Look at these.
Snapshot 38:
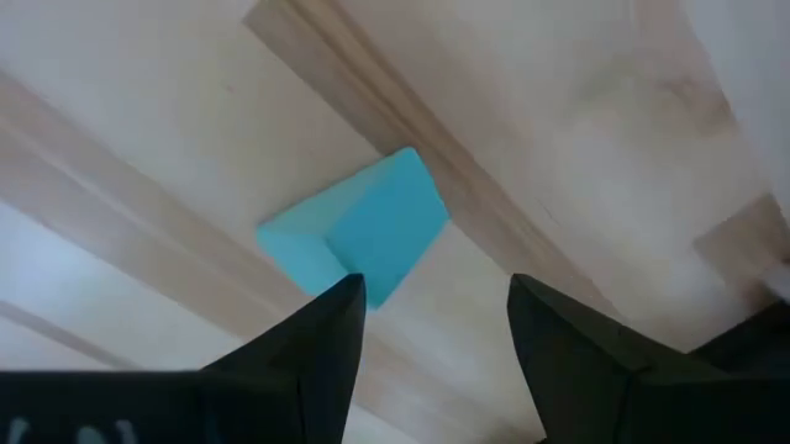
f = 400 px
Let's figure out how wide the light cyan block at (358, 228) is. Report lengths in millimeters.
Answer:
36 millimeters
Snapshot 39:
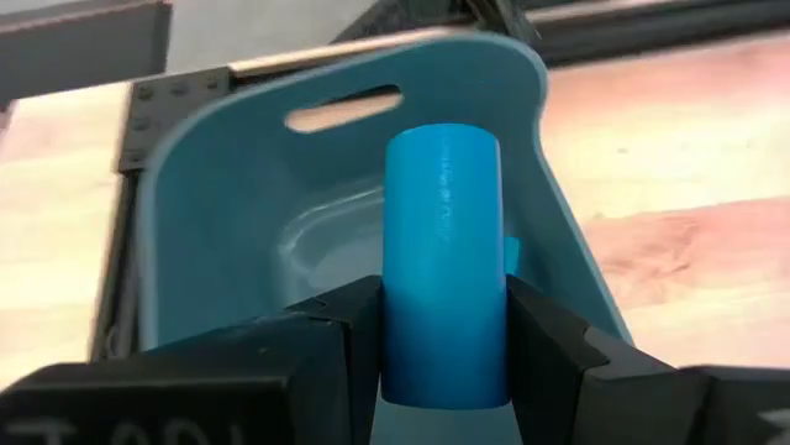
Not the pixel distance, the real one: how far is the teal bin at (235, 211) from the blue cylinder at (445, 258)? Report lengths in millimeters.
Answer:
129 millimeters
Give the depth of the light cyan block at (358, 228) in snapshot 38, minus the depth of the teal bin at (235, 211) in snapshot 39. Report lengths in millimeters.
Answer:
-75 millimeters
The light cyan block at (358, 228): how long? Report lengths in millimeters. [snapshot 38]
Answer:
53 millimeters
